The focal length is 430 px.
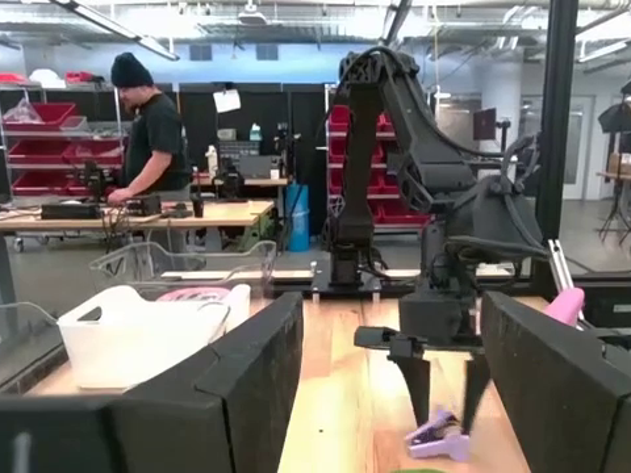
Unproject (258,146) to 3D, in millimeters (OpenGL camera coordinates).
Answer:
(-522, 843, -4070)

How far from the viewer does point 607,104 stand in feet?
13.71

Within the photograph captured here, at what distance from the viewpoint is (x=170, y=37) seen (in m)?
4.84

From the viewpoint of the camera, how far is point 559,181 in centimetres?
72.2

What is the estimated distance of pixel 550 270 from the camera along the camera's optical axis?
744mm

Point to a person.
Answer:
(149, 132)

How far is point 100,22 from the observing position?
187.01 inches

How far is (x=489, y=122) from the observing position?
437.5cm

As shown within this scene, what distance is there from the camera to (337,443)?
39.0 cm

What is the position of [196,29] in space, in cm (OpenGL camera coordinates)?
(-128.8, 227.0, -481.0)

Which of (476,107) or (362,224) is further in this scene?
(476,107)

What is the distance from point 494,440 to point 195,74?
5247 millimetres

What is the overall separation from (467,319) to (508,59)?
5018 millimetres

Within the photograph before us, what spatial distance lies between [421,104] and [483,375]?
308 mm

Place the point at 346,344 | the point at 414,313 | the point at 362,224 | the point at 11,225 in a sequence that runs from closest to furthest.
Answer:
the point at 414,313 → the point at 346,344 → the point at 362,224 → the point at 11,225

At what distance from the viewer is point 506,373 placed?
0.286 feet

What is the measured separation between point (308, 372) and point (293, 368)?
0.45 meters

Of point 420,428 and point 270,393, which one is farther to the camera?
point 420,428
